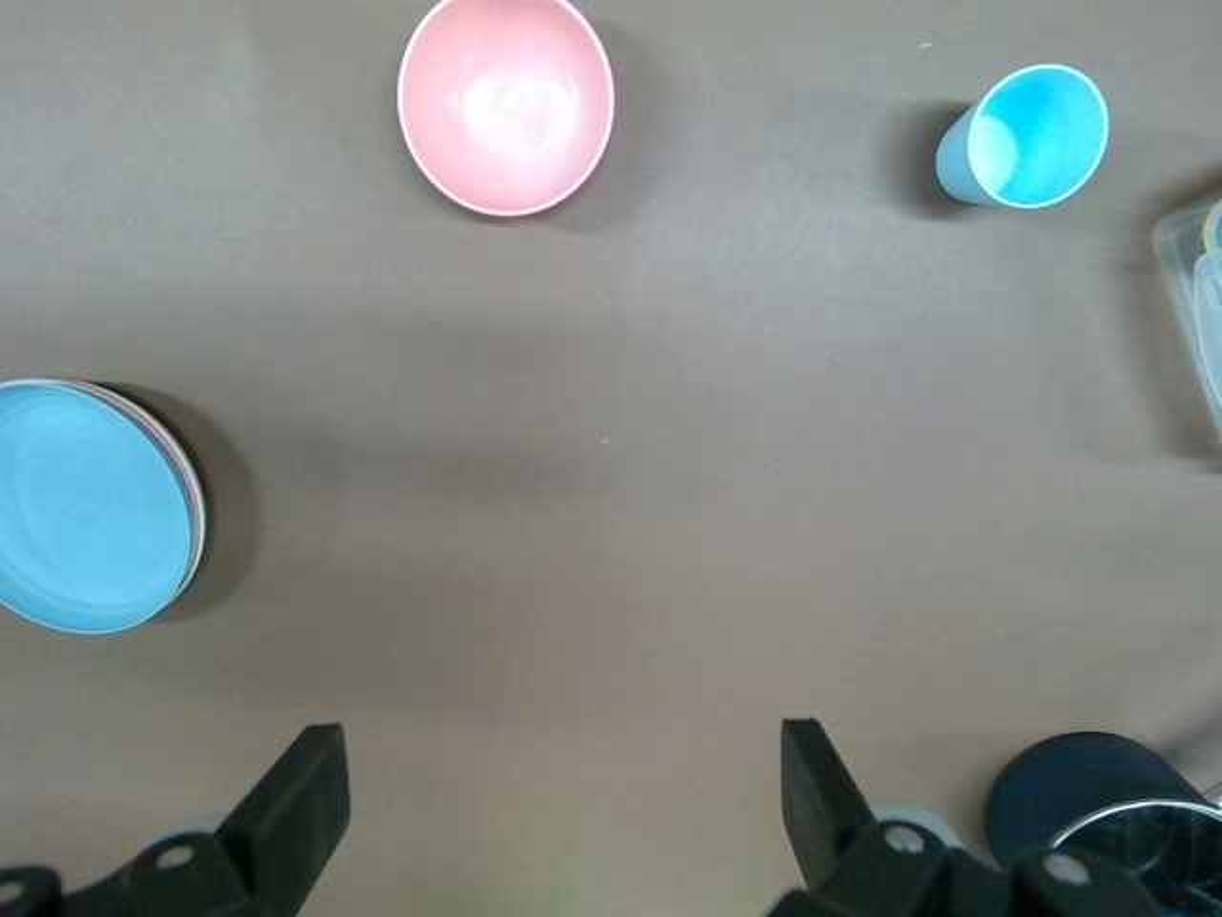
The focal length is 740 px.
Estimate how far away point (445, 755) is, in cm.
64.1
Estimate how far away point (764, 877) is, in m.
0.654
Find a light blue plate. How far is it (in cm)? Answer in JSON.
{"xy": [100, 539], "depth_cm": 59.0}
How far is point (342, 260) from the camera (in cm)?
54.1
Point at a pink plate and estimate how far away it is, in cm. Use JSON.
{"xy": [506, 90], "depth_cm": 49.2}
